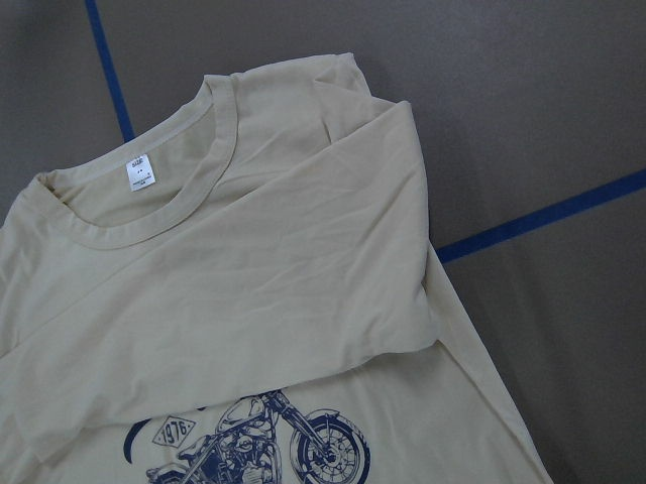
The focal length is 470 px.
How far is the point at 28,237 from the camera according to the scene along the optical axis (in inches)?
15.35

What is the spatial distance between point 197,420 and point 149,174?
0.187m

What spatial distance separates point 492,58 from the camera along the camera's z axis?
0.296 metres

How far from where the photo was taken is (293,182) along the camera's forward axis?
0.320 metres

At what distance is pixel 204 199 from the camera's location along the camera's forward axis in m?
0.345

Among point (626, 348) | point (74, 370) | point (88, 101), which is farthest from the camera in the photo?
point (88, 101)

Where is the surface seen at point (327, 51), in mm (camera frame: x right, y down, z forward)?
(2, -133, 329)

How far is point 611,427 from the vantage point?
26.0cm

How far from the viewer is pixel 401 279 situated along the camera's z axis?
0.270 metres

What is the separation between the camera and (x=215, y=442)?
327mm

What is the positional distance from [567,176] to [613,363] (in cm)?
11.0

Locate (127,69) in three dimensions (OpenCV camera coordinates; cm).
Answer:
(-15.9, -13.9, 37.8)

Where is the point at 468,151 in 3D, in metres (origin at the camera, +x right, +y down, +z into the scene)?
(0.091, -0.056, 0.295)

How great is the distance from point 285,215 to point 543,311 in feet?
0.569

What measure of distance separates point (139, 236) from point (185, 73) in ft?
0.431

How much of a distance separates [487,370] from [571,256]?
0.083 metres

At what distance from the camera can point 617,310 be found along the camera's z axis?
0.867 ft

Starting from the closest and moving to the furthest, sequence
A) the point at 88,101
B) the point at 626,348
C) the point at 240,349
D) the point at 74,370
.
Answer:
the point at 626,348
the point at 240,349
the point at 74,370
the point at 88,101

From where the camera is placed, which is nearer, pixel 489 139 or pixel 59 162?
pixel 489 139

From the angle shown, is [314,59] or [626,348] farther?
[314,59]

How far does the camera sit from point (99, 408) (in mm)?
346

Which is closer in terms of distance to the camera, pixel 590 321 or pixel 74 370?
pixel 590 321

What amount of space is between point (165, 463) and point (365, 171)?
0.252m
